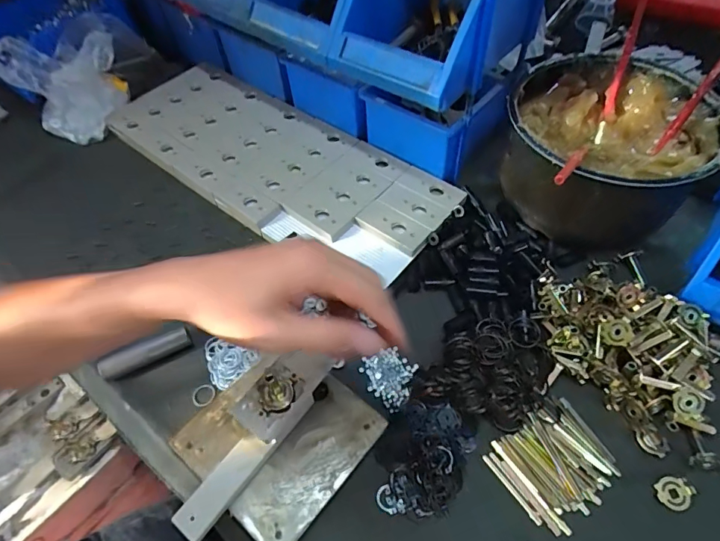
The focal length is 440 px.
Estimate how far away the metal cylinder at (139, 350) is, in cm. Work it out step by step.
Endpoints: (98, 373), (188, 333)
True size: about 10.7 cm
Size in pixels = sqrt((188 - 98)^2 + (373 - 333)^2) = 98 px
Depth = focal length * true size / size in pixels = 440 * 10.7 / 98 = 48.0 cm
